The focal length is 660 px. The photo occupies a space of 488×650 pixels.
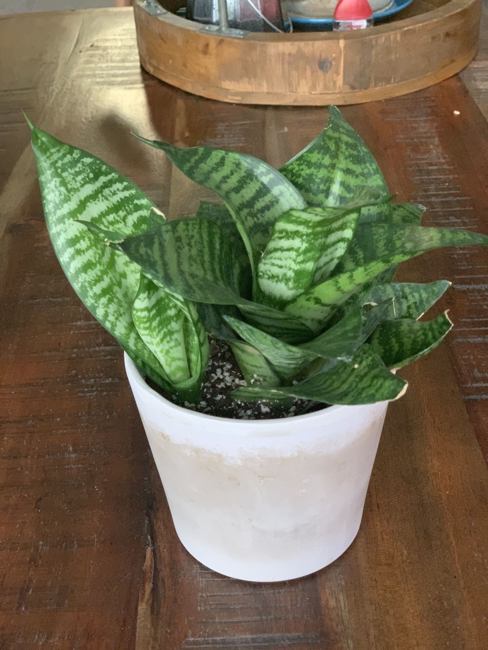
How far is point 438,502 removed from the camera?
0.34 meters

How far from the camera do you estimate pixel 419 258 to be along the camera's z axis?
0.48 metres

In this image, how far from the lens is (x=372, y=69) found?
2.15 ft

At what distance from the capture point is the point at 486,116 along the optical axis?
65 centimetres

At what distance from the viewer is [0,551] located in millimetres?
328

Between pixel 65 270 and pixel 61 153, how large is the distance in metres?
0.04

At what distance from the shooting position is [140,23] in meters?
0.72

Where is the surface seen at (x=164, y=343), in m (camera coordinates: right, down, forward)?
(-0.03, 0.01, 0.25)

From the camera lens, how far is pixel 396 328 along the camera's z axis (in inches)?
10.2

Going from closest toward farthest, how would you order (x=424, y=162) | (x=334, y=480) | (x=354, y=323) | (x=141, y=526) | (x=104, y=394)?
1. (x=354, y=323)
2. (x=334, y=480)
3. (x=141, y=526)
4. (x=104, y=394)
5. (x=424, y=162)

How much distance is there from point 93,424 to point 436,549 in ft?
0.65

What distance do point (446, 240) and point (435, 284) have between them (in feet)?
0.23

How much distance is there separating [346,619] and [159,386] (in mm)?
132

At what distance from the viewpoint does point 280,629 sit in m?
0.29

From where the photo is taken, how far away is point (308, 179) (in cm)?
27

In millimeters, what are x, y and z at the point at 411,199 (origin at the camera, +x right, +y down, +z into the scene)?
(135, -101, 534)

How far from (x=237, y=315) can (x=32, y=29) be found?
31.5 inches

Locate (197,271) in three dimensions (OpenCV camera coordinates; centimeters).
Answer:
(-2, -2, 22)

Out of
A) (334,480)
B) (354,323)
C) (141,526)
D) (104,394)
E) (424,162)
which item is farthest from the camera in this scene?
(424,162)

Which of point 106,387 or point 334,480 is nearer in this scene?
point 334,480

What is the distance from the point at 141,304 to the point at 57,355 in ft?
0.70

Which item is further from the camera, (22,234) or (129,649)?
(22,234)
